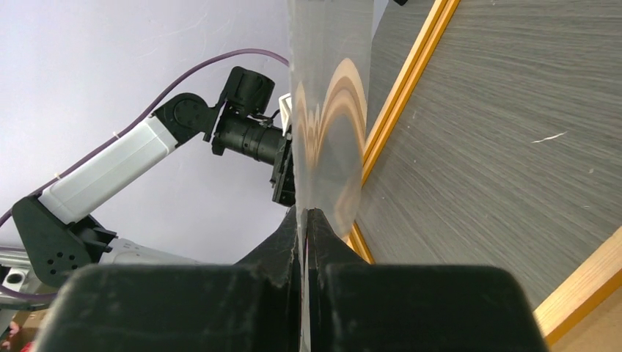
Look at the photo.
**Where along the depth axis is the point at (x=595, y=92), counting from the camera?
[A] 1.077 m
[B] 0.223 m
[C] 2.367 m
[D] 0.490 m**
B

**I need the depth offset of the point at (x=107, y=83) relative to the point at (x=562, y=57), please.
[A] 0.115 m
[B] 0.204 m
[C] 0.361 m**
C

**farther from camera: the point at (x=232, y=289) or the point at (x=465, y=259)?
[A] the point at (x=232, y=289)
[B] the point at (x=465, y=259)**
B

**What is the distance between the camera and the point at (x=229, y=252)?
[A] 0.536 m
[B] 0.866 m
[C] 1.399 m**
B

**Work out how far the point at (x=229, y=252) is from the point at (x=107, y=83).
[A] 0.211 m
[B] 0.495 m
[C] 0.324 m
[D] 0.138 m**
B

